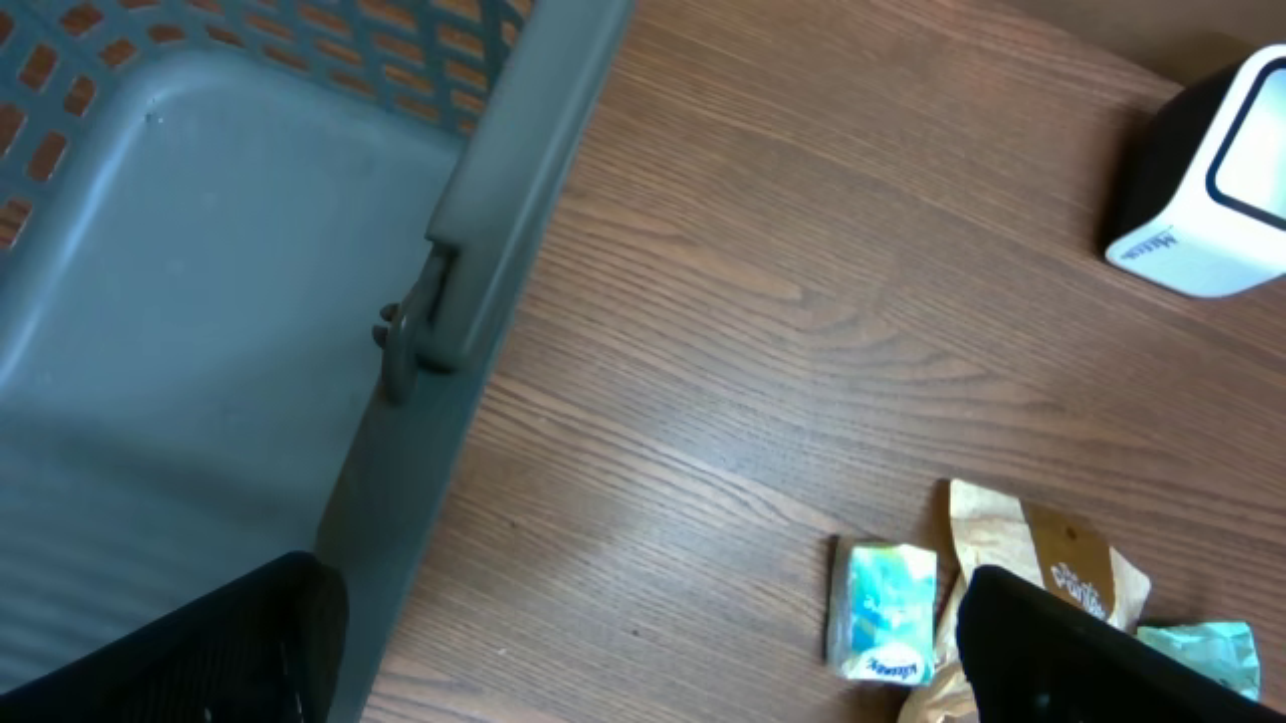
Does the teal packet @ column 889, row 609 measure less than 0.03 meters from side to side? No
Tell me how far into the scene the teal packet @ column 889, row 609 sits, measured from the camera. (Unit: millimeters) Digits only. 351
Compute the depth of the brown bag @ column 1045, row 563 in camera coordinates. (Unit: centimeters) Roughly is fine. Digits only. 36
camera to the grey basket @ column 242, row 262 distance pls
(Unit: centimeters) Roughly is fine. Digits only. 34
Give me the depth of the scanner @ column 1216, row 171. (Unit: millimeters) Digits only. 373
